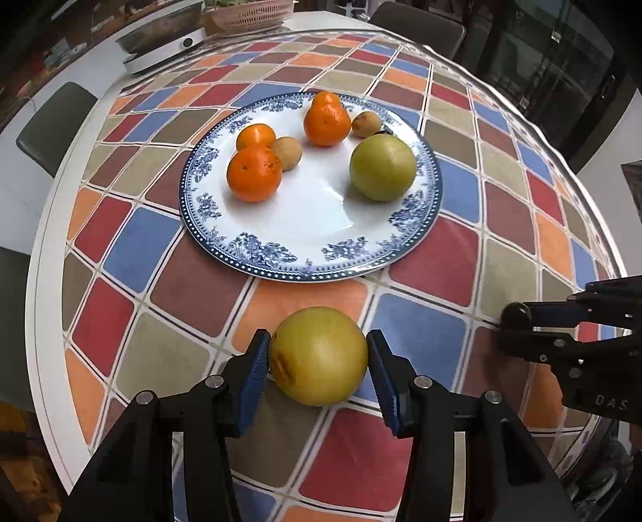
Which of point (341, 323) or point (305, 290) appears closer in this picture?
point (341, 323)

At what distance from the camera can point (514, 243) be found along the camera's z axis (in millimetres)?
170

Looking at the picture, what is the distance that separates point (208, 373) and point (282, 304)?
65 millimetres

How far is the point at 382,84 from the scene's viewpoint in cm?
25.9

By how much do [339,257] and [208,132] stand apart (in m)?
0.180

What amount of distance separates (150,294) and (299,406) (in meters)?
0.130

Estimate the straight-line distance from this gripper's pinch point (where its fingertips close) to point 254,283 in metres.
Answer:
0.055

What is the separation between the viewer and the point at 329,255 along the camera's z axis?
151 millimetres

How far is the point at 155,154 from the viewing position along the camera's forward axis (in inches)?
8.18

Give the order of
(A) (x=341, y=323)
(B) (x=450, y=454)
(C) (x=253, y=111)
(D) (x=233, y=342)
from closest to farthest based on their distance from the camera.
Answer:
(B) (x=450, y=454) < (A) (x=341, y=323) < (D) (x=233, y=342) < (C) (x=253, y=111)

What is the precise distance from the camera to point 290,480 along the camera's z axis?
109mm

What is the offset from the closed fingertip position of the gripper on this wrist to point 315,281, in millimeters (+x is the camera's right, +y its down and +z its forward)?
(-1, -30, 11)

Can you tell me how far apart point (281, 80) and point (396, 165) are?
0.246m

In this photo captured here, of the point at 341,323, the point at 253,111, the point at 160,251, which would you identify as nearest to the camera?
the point at 341,323

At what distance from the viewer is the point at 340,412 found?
4.99 inches

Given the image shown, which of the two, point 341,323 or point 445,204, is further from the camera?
point 445,204

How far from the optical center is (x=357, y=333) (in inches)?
4.33

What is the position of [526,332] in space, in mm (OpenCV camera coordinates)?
(136, 39, 115)

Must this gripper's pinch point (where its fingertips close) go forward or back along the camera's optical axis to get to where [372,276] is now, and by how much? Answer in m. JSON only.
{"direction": "forward", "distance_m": 0.027}

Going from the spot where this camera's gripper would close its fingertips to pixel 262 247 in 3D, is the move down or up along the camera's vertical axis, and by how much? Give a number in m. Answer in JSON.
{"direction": "up", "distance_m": 0.051}

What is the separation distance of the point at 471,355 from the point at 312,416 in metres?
0.111

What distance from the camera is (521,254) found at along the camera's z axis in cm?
16.6

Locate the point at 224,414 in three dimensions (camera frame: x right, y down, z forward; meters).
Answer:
(-0.029, 0.044, 0.064)

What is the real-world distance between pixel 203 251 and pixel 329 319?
4.34 inches

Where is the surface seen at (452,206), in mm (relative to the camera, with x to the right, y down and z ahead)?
(113, -56, 181)

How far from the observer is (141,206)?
18.0cm

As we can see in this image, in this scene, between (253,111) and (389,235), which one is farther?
(253,111)
